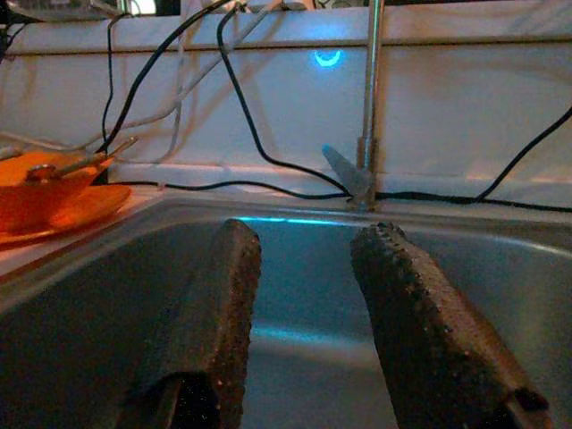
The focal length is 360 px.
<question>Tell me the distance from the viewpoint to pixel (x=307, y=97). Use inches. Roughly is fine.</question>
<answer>Roughly 18 in</answer>
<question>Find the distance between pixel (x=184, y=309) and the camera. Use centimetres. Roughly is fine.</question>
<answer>Roughly 6 cm</answer>
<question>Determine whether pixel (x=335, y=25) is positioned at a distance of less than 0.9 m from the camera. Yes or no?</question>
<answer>Yes</answer>
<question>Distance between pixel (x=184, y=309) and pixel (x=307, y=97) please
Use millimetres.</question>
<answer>Roughly 423 mm</answer>
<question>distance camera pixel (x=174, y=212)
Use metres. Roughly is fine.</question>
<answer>Roughly 0.43 m</answer>
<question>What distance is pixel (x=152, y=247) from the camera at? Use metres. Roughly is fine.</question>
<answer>Roughly 0.38 m</answer>
